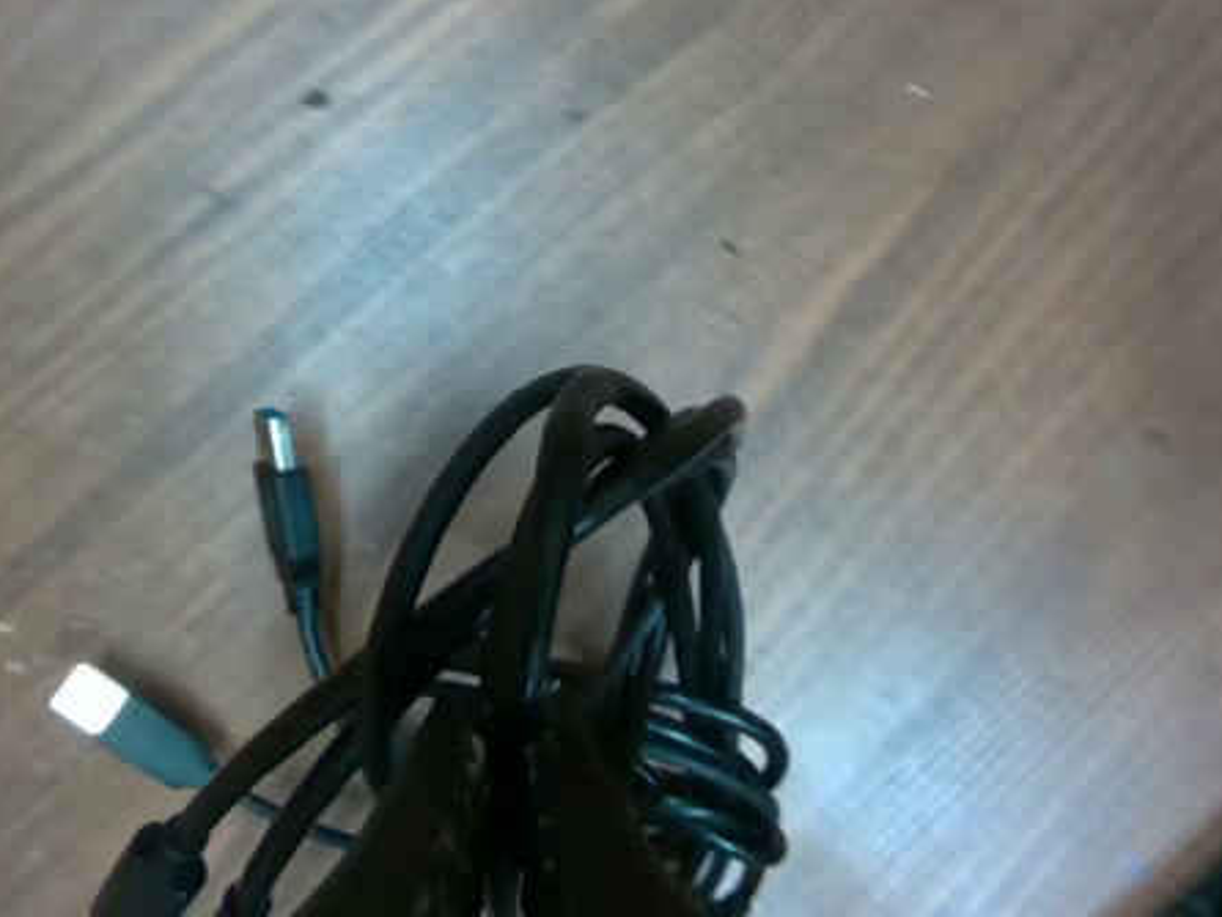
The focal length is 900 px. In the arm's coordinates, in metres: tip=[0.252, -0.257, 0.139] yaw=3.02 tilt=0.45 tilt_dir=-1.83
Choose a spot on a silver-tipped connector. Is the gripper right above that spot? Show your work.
Silver-tipped connector: pixel (275, 432)
Spot straight below the gripper: (477, 543)
Offset right in the image ≈ -0.053 m
Offset up in the image ≈ 0.030 m
Image right, in the arm's axes = (cos(yaw), sin(yaw)) = (cos(3.02), sin(3.02)) = (-0.993, 0.121)
Image up, in the arm's axes = (-sin(yaw), cos(yaw)) = (-0.121, -0.993)
Move = offset right × image right + offset up × image up = -0.053 × (-0.993, 0.121) + 0.030 × (-0.121, -0.993) = (0.049, -0.036) m
Goal = tip + move = (0.252, -0.257) + (0.049, -0.036) = (0.301, -0.293) m
Length of the move = √(0.049² + (-0.036)²) = 0.061 m
Lined up (within 0.02 m)? 0.061 ≥ 0.02, so no
